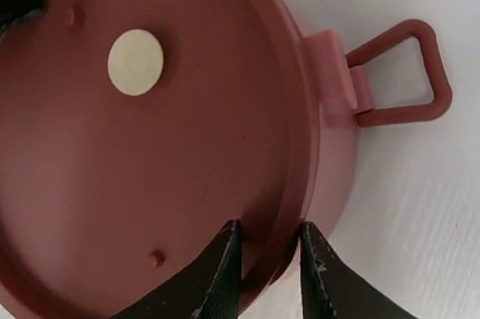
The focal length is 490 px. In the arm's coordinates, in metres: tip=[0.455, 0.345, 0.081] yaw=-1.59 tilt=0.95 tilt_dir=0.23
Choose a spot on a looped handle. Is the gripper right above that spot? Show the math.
Looped handle: pixel (412, 28)
Where the gripper would land: (270, 230)
Gap right in the image ≈ 0.039 m
Gap up in the image ≈ 0.076 m
Image right, in the arm's axes = (cos(yaw), sin(yaw)) = (cos(-1.59), sin(-1.59)) = (-0.019, -1.000)
Image up, in the arm's axes = (-sin(yaw), cos(yaw)) = (1.000, -0.019)
Move = gap right · image right + gap up · image up = 0.039 · (-0.019, -1.000) + 0.076 · (1.000, -0.019) = (0.075, -0.040) m
New position = tip + move = (0.455, 0.345) + (0.075, -0.040) = (0.530, 0.305) m
Length of the move = √(0.075² + (-0.040)²) = 0.085 m
Lined up (within 0.02 m)? 0.085 ≥ 0.02, so no
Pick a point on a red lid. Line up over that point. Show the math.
Red lid: pixel (88, 190)
Where the gripper would land: (270, 230)
Gap right in the image ≈ -0.070 m
Gap up in the image ≈ 0.011 m
Image right, in the arm's axes = (cos(yaw), sin(yaw)) = (cos(-1.59), sin(-1.59)) = (-0.019, -1.000)
Image up, in the arm's axes = (-sin(yaw), cos(yaw)) = (1.000, -0.019)
Move = gap right · image right + gap up · image up = -0.070 · (-0.019, -1.000) + 0.011 · (1.000, -0.019) = (0.012, 0.070) m
New position = tip + move = (0.455, 0.345) + (0.012, 0.070) = (0.467, 0.415) m
Length of the move = √(0.012² + 0.070²) = 0.071 m
Lined up before the move (within 0.02 m)? 0.071 ≥ 0.02, so no
